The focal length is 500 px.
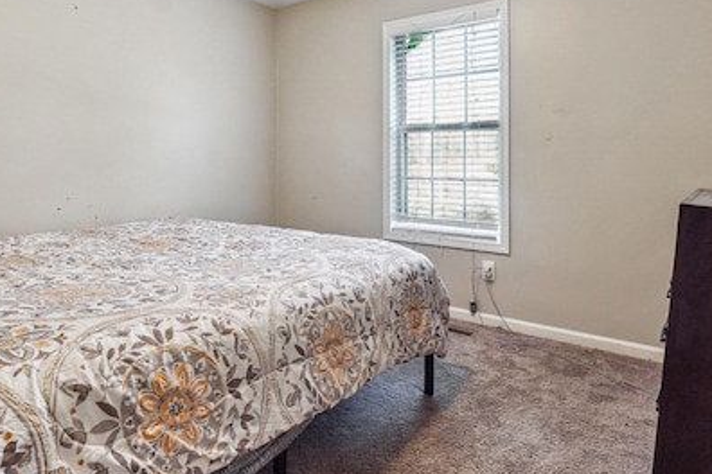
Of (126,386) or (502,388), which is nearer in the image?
(126,386)

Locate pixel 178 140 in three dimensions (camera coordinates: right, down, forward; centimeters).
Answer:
(-131, -71, 345)

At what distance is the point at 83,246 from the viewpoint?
224 centimetres

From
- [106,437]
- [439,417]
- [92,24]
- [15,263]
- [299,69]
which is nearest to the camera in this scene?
[106,437]

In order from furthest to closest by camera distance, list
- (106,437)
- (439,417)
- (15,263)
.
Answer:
(439,417) > (15,263) > (106,437)

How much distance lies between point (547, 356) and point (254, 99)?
9.22 ft

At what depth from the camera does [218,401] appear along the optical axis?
4.27 ft

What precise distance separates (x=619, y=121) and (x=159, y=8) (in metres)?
2.98

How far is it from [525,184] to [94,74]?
279cm

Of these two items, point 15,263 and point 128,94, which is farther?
point 128,94

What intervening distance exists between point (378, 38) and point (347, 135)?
762 millimetres

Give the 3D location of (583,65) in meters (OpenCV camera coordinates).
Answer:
(1.28, -1.00, 2.94)

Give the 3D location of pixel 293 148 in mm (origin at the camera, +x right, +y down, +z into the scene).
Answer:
(-549, -771, 4151)

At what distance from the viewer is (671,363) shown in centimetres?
153

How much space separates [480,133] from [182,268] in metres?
2.26

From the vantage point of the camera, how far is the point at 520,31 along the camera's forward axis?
3.08m

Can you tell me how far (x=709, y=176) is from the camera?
107 inches

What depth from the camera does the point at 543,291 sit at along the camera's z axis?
3.23 metres

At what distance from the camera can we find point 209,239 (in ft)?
8.20

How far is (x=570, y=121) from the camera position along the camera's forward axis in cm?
303

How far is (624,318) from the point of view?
119 inches

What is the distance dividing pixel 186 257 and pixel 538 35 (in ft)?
8.02
